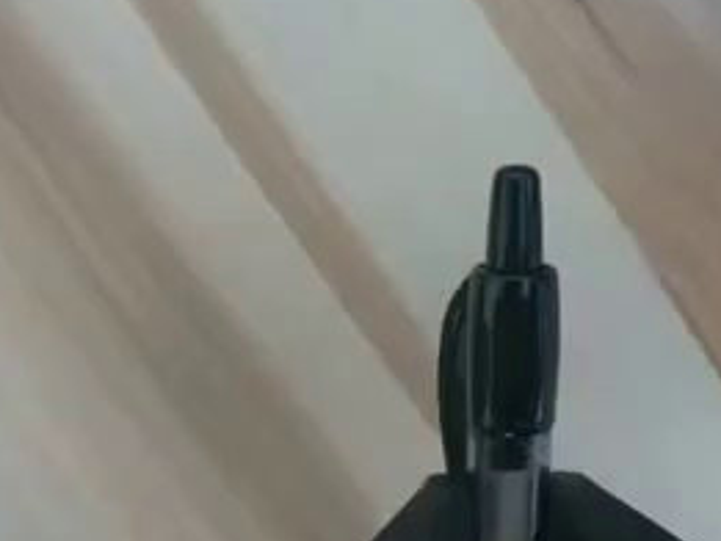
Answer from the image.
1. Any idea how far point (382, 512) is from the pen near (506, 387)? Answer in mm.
Going straight from point (382, 512) to the pen near (506, 387) covers 63 millimetres.
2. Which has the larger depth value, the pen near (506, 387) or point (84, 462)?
Checking the pen near (506, 387) against point (84, 462), the farther from the camera turns out to be point (84, 462).
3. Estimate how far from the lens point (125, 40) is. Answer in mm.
The distance between the lens and point (125, 40) is 149 millimetres.
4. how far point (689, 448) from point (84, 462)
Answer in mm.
The Euclidean distance from point (689, 448) to point (84, 462) measures 105 millimetres.
